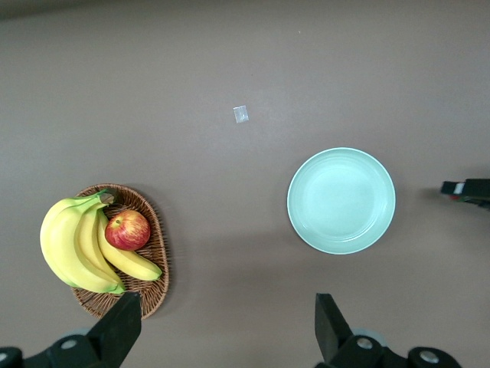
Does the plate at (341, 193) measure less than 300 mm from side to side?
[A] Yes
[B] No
[A]
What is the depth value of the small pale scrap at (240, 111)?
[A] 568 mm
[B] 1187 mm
[A]
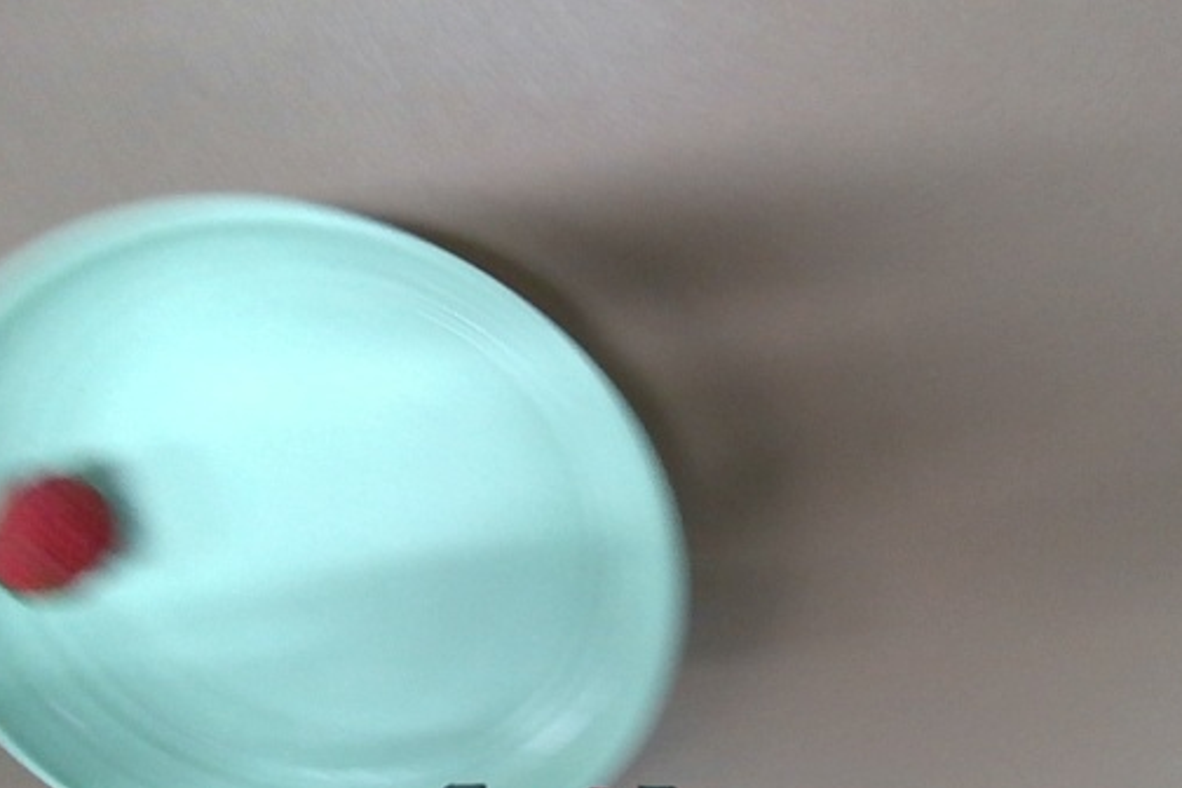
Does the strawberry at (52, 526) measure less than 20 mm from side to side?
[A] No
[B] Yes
[A]
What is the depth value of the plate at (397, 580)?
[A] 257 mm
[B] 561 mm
[A]
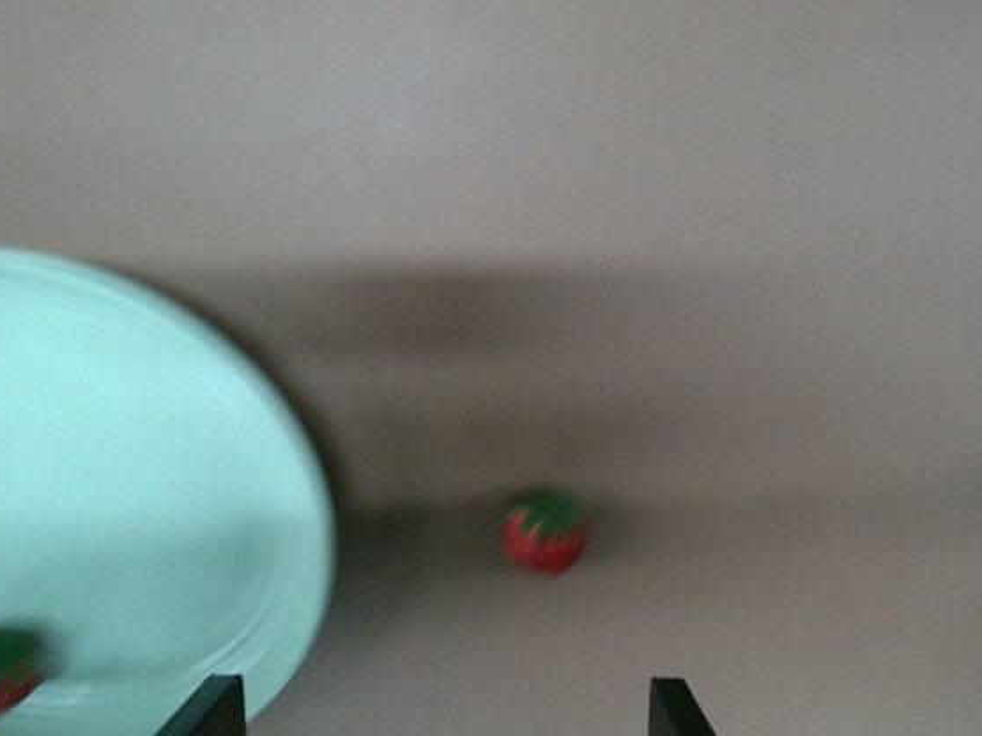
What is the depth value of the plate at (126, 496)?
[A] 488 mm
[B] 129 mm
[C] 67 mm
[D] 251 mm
[D]
